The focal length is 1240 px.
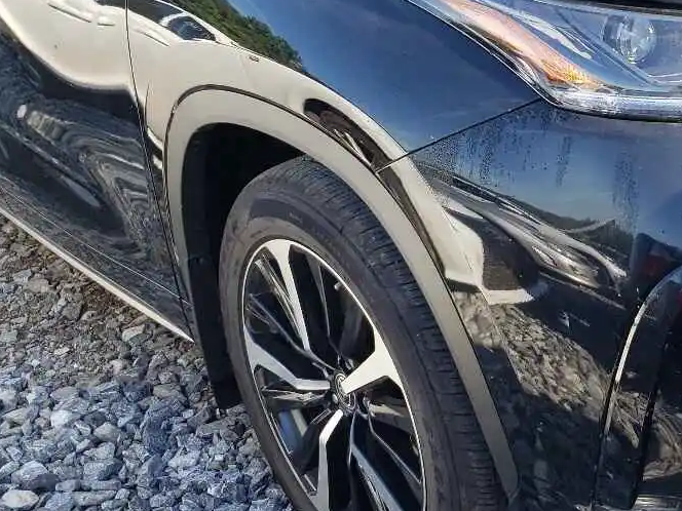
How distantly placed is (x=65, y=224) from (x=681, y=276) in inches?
78.0

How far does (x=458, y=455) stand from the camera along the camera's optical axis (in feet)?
6.56

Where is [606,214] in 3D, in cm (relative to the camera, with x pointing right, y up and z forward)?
(35, 5, 163)

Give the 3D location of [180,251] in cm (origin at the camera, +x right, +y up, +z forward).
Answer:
(-32, 1, 260)

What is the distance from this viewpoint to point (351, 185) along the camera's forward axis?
200 cm

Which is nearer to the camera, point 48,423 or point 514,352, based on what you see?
point 514,352

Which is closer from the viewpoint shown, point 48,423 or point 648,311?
point 648,311

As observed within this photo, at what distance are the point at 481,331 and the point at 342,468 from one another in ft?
2.31

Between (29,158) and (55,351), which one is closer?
(29,158)

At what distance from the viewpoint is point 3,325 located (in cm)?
407

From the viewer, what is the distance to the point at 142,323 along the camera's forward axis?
3870mm

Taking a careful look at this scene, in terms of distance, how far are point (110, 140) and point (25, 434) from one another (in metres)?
1.08

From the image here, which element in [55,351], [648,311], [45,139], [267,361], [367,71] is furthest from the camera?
[55,351]

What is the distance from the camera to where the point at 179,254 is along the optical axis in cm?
261

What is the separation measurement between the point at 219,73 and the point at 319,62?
1.00 ft

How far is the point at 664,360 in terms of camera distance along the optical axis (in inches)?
63.7

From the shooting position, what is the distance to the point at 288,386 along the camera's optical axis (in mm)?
2505

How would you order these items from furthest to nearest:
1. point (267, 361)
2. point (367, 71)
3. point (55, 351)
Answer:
point (55, 351) > point (267, 361) > point (367, 71)

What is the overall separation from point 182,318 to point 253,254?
452 mm

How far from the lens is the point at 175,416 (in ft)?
11.0

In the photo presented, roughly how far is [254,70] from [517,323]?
674 millimetres

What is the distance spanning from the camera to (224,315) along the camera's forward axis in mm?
2587

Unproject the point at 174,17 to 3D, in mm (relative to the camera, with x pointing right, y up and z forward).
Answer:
(-310, 445, 2350)
